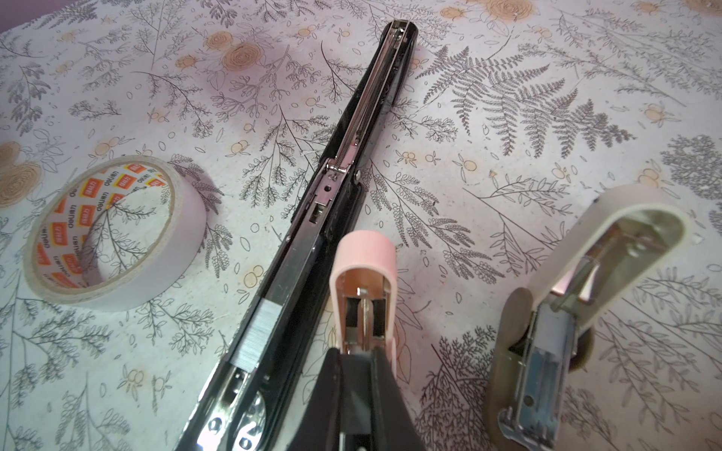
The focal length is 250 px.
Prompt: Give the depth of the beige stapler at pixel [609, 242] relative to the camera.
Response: 0.09 metres

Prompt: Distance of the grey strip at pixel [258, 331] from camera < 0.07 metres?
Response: no

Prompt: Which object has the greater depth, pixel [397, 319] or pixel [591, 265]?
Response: pixel [397, 319]

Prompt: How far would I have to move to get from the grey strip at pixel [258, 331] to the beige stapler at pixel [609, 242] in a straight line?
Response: 0.14 metres

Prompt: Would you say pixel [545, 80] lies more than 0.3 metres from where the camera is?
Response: no

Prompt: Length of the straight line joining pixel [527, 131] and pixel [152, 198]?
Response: 0.28 metres

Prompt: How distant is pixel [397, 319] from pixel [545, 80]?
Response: 0.21 metres

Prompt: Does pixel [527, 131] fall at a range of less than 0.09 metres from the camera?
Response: no

